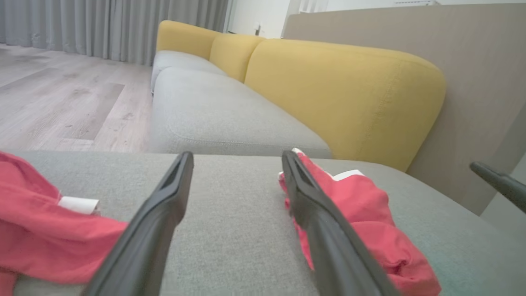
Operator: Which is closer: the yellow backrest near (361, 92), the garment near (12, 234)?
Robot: the garment
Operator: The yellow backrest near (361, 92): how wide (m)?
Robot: 0.407 meters
